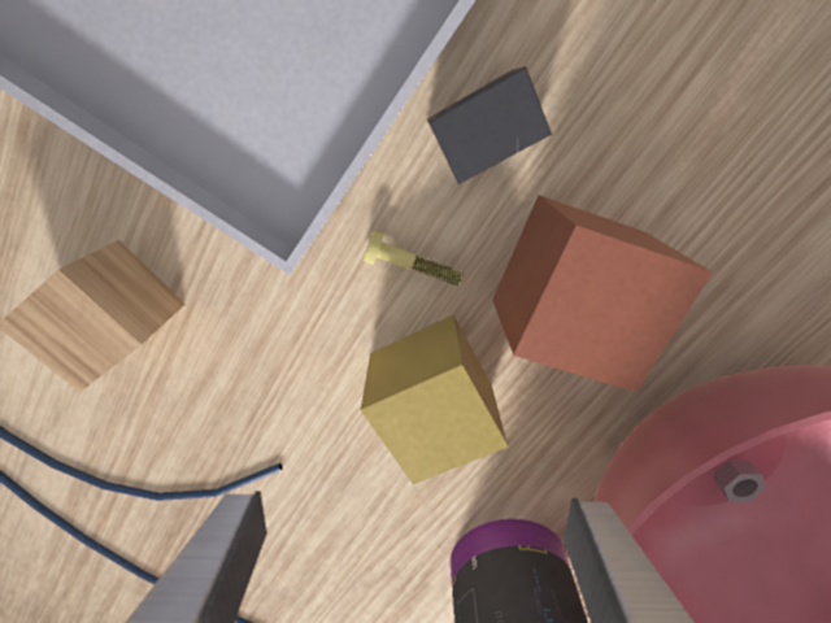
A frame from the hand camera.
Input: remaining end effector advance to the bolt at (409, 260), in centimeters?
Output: Around 8.4 cm.
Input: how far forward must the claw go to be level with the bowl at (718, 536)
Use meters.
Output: Around 0.089 m.
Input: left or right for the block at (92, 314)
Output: Left.
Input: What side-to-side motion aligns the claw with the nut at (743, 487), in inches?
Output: 5.7 in to the right.
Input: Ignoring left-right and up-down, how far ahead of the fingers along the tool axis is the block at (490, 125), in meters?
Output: Around 0.070 m.
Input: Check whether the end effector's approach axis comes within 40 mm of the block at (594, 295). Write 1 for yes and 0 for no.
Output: 0
